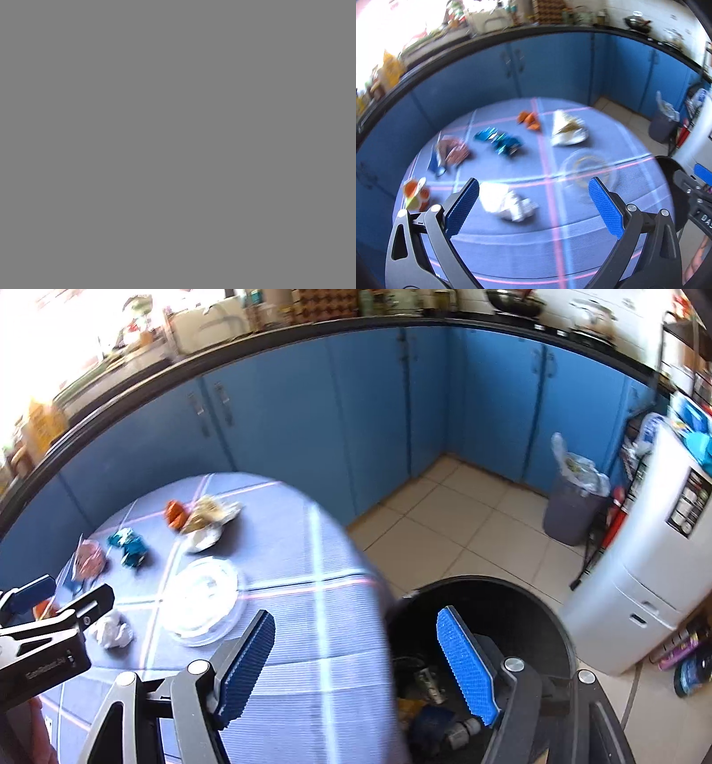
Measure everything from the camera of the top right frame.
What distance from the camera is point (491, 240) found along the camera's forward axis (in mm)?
147

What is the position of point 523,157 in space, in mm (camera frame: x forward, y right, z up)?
(231, -17, -25)

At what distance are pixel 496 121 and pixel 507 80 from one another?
0.28 meters

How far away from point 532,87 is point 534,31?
273 mm

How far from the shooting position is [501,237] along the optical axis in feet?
0.49

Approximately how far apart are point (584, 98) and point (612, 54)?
565mm

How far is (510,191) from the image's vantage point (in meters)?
0.17

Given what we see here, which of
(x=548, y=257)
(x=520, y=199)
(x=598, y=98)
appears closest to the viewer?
(x=548, y=257)

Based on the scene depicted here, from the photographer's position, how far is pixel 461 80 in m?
0.37

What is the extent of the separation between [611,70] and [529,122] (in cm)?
129.0

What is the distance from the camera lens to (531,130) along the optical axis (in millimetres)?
271

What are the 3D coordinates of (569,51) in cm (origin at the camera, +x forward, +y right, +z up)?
(63.6, 20.3, 52.3)

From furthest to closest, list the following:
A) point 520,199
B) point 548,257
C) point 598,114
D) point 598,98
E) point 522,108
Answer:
point 598,98
point 522,108
point 598,114
point 520,199
point 548,257

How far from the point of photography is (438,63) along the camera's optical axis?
0.942ft

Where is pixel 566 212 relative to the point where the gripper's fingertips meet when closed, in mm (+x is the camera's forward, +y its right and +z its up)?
(33, 44, -58)

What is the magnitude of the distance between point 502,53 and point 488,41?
0.07 m

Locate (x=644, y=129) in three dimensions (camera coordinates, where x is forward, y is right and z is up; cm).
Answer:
(97.3, 102.9, 12.2)

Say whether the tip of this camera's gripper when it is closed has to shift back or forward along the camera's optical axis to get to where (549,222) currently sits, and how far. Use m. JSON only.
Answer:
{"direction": "forward", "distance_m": 0.027}

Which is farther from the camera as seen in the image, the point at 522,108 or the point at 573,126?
the point at 522,108

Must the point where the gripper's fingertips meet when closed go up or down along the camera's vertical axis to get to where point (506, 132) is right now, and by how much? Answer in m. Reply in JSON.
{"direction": "up", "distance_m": 0.057}

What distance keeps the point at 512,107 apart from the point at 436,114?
26.9cm

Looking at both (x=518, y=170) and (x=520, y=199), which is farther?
(x=518, y=170)

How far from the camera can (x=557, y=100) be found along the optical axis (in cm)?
32.4

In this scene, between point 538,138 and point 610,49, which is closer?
point 538,138

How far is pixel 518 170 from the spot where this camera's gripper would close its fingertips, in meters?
0.09

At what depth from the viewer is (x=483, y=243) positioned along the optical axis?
144 mm

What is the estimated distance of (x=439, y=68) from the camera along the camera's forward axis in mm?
296
